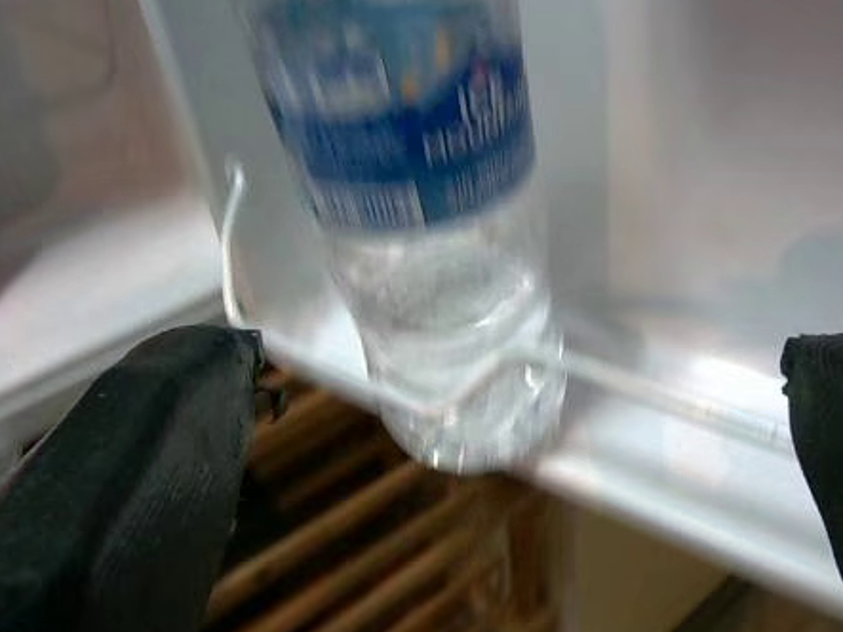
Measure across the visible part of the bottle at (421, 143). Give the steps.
Real size ≈ 5.9 cm
Opposite edges: (292, 160), (531, 129)
Apparent size = √((531 − 292)² + (160 − 129)²) = 241 px
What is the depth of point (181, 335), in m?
0.086
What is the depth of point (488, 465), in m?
0.222
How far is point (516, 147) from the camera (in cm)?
18.9
